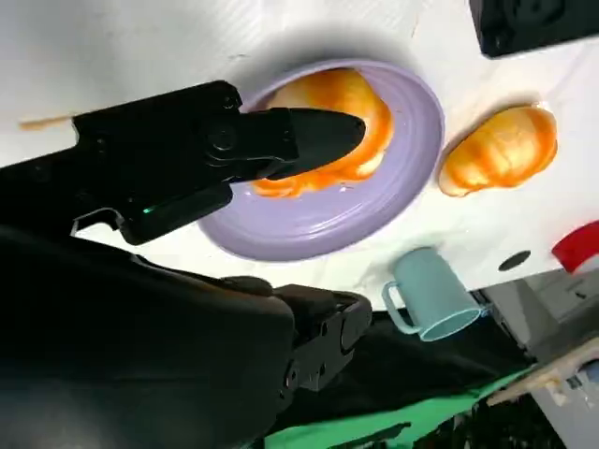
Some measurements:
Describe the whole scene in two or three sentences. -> A black robot gripper reaches over a purple plate holding something that looks like bread. Another bread roll and a light blue-green mug sit nearby on a white surface. Something red is partly visible at the right edge, and there is green material near the bottom.
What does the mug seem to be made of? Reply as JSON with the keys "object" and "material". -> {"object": "mug", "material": "ceramic or plastic"}
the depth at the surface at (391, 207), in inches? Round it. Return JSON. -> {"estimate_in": 13}
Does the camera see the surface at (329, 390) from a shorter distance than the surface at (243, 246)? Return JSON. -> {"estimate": false}
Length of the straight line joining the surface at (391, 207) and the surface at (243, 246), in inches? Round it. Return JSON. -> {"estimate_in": 5}
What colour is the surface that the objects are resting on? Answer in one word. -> White
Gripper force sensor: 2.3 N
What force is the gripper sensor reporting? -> 2.3 N
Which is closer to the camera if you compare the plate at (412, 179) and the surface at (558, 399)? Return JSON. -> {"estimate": "plate at (412, 179)"}
